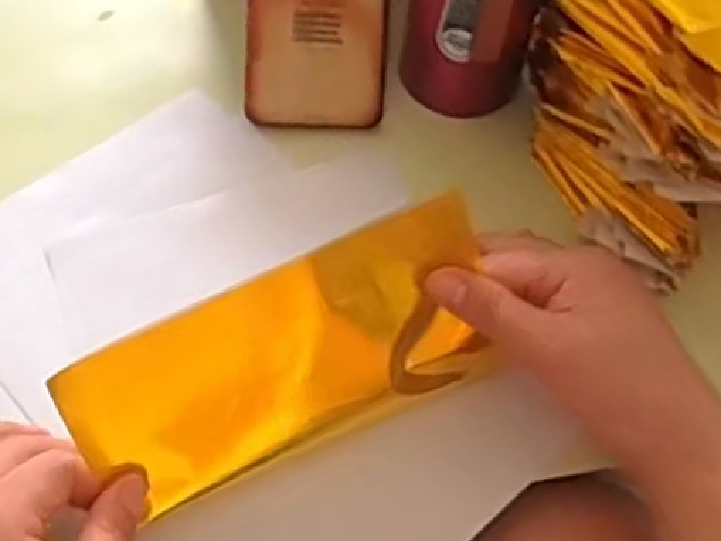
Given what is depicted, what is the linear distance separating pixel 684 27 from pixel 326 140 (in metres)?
0.203

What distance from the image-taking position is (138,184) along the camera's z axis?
1.656 feet

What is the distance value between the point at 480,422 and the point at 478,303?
0.062 metres

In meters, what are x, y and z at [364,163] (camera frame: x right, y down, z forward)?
(0.000, -0.058, 0.529)

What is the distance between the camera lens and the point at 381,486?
17.63 inches

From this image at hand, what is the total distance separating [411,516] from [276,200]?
173 millimetres

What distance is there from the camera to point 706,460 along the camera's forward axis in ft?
1.275

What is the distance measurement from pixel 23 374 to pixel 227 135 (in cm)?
16.9

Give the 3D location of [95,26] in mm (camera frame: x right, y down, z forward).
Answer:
(-162, -148, 573)

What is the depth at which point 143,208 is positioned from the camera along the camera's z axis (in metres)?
0.498

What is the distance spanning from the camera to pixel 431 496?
450mm

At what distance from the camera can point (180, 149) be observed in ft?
1.693

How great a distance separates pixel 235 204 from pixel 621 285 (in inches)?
7.79

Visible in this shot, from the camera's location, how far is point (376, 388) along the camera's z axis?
44.1cm

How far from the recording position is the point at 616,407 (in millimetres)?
404

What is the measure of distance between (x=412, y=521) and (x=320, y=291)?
113 mm

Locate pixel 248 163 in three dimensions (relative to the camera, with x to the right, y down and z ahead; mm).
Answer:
(-62, -58, 519)

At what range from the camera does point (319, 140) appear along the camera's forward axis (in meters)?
0.534
